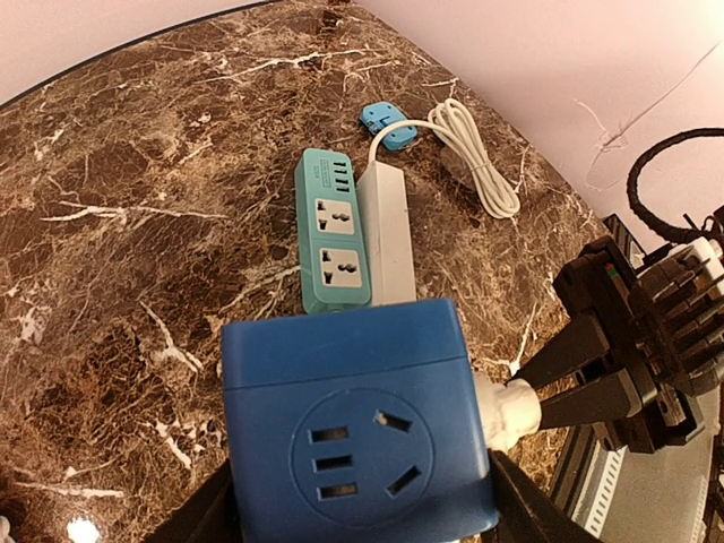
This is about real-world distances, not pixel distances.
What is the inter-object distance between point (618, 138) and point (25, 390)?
879 millimetres

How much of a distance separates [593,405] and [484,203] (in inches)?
14.62

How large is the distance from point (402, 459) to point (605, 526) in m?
0.482

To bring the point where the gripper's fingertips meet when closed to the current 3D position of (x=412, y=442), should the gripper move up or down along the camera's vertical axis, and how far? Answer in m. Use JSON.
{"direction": "up", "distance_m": 0.017}

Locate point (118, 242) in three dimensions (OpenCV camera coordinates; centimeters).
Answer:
(-19.2, -2.5, 27.9)

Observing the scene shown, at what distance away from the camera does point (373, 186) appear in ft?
1.143

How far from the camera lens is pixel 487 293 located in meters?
0.411

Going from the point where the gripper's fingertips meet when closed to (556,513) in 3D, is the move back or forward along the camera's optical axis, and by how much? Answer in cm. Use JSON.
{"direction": "back", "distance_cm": 3.3}

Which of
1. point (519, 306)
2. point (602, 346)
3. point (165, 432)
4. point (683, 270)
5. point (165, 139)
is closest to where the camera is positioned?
point (683, 270)

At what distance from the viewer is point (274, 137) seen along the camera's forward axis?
389 millimetres

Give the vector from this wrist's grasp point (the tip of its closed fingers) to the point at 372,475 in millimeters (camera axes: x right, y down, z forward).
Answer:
(2, -11, -18)

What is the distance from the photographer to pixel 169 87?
365mm

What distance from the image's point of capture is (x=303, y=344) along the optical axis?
0.085 meters

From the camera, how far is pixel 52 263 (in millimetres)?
247

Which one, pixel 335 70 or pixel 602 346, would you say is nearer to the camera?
pixel 602 346

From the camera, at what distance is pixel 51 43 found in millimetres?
293

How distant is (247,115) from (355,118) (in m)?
0.136

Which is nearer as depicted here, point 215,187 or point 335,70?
point 215,187

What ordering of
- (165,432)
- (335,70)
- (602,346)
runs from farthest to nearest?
(335,70) → (165,432) → (602,346)

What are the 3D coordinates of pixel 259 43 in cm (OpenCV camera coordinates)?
(-12.5, -31.0, 45.3)

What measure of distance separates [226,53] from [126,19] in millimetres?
146

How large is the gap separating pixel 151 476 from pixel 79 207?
22.6 cm

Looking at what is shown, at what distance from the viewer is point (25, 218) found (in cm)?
24.8

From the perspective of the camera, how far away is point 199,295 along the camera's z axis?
0.290 metres

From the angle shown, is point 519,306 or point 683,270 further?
point 519,306

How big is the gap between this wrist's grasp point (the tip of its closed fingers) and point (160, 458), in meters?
0.206

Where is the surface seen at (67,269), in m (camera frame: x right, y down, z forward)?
(-0.226, -0.003, 0.251)
